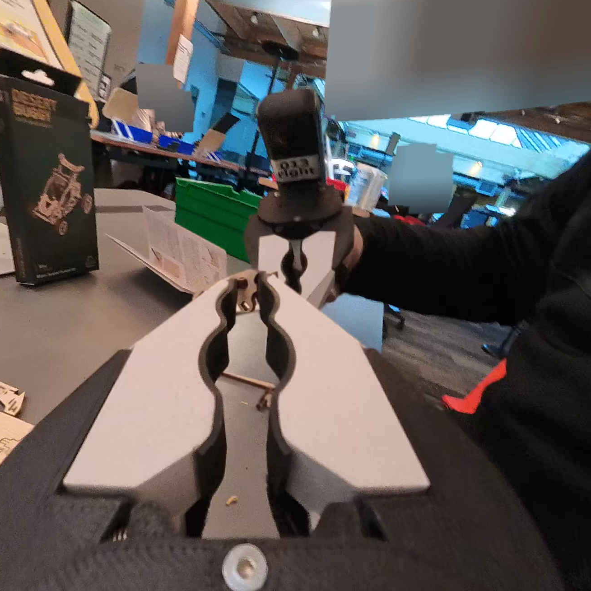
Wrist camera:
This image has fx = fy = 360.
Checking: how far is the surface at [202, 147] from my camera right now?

381.5 cm

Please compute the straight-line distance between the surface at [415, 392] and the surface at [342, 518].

3.7 cm

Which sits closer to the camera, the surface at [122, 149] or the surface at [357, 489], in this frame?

the surface at [357, 489]

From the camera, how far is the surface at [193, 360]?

8.7 cm

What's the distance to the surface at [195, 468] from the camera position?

6.5 cm

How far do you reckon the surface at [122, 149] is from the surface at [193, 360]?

303.9 cm

